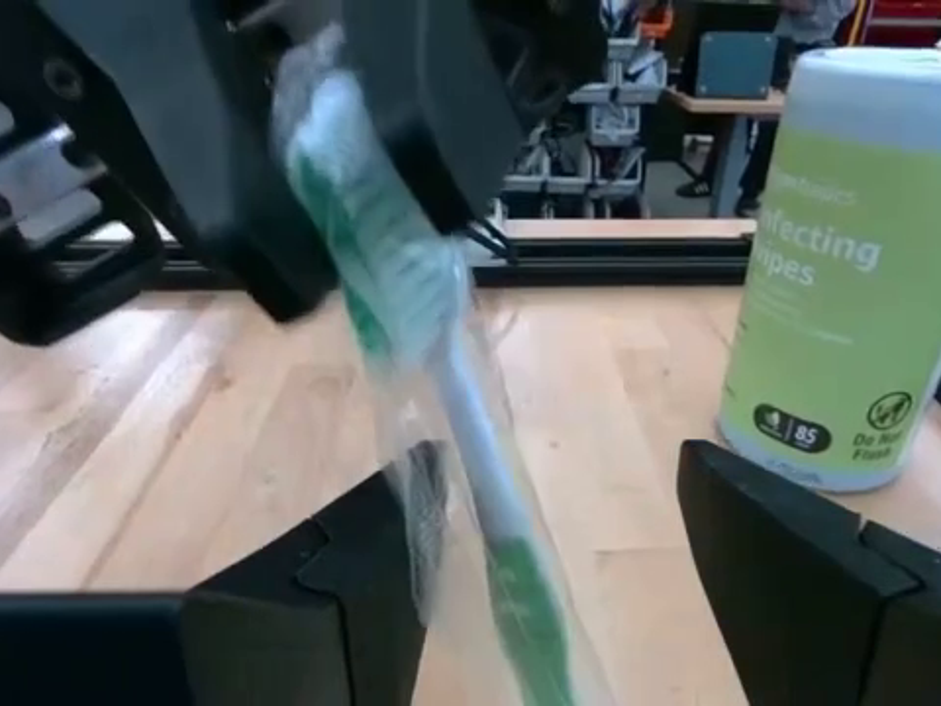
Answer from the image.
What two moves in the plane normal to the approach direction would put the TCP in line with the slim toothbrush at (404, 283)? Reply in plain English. About 19 millimeters left and 42 millimeters up.
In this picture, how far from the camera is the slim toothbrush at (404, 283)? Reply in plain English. Close to 56 millimeters.
